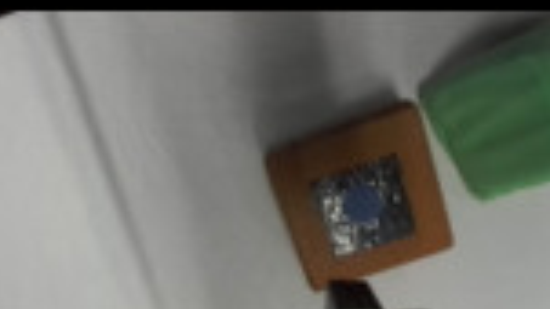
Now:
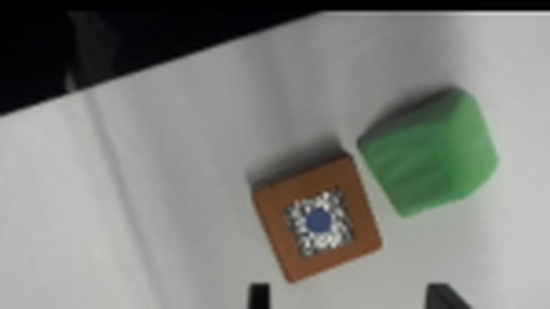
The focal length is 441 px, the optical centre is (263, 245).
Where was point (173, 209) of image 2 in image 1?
[153, 183]
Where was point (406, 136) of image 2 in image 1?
[501, 75]
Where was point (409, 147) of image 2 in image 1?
[505, 93]
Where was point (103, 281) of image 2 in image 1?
[62, 281]
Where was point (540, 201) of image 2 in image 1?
out of view
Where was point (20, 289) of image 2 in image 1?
out of view
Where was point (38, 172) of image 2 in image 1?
out of view
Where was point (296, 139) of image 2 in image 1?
[330, 85]
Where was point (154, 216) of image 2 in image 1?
[128, 193]
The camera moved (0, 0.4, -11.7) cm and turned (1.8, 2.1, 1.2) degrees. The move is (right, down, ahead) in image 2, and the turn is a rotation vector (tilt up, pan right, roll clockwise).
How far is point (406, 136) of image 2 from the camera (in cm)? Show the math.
In image 1: (501, 75)
Lens distortion: small
Without the rotation = (501, 75) rotated by (-1.8, -2.1, -1.2) degrees = (475, 89)
Shift in x = 475 - 406 = 69 px
Pixels from centre = 475 - 263 = 212 px
Depth = (focal length * move right - pixels from centre * move ahead) / shift = (441 * 0 - 212 * (-11.7)) / 69 = (0 - (-2480.4)) / 69 = 2480.4 / 69 = 35.9 cm
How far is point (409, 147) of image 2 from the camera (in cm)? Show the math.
In image 1: (505, 93)
Lens distortion: small
Without the rotation = (505, 93) rotated by (-1.8, -2.1, -1.2) degrees = (479, 106)
Shift in x = 479 - 409 = 70 px
Pixels from centre = 479 - 263 = 216 px
Depth = (focal length * move right - pixels from centre * move ahead) / shift = (441 * 0 - 216 * (-11.7)) / 70 = (0 - (-2527.2)) / 70 = 2527.2 / 70 = 36.1 cm
